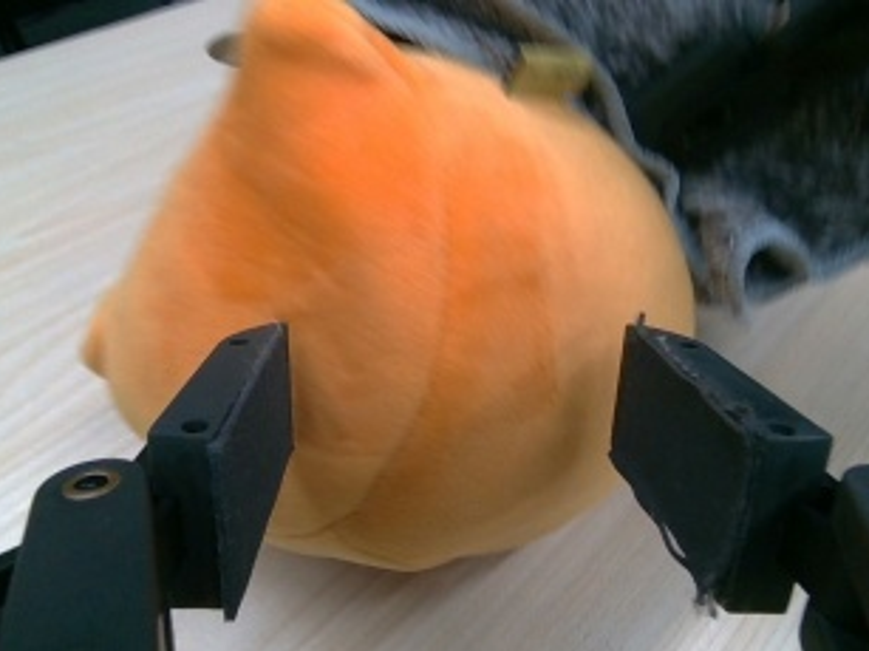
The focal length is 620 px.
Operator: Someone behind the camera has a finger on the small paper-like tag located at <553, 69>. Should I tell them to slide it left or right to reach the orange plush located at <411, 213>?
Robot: left
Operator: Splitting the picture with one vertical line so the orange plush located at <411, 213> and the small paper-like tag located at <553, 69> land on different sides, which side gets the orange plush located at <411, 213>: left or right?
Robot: left
